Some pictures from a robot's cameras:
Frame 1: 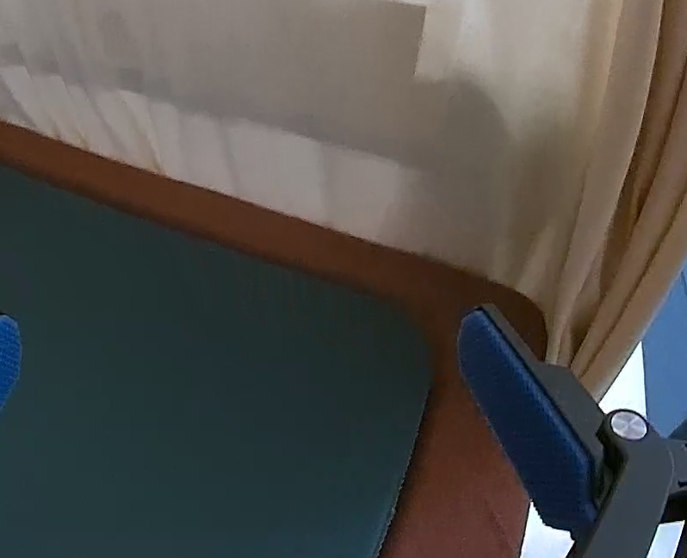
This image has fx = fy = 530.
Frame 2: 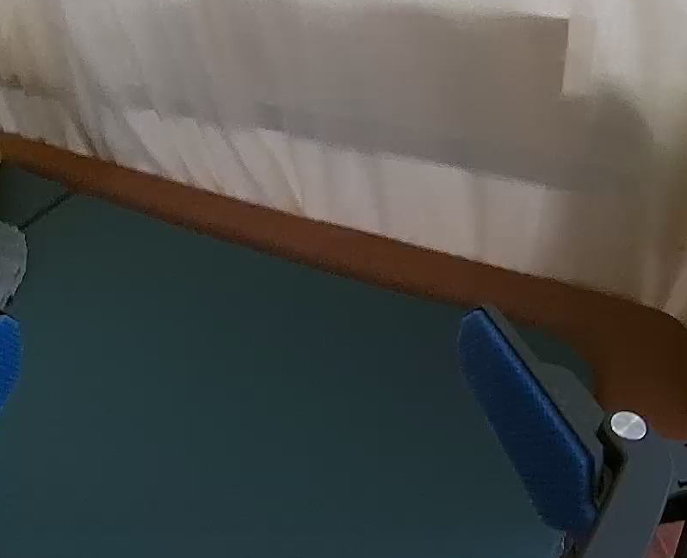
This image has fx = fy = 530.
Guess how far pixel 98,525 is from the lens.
Around 15.3 inches.
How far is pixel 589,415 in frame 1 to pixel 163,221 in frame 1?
Somewhere around 25.2 inches.
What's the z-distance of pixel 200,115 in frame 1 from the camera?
The depth is 24.7 inches.
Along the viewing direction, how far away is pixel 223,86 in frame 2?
25.8 inches, roughly.
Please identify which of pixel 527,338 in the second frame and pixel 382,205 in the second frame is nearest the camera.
Pixel 527,338 in the second frame, by the look of it.
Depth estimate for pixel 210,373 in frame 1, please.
Somewhere near 20.2 inches.
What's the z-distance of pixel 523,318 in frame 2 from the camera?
About 23.4 inches from the camera.
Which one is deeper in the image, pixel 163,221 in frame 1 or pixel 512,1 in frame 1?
That would be pixel 163,221 in frame 1.
